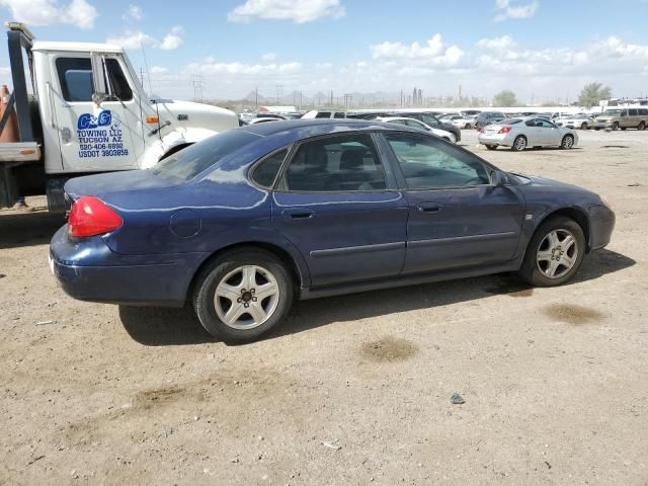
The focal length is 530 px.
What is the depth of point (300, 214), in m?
3.756
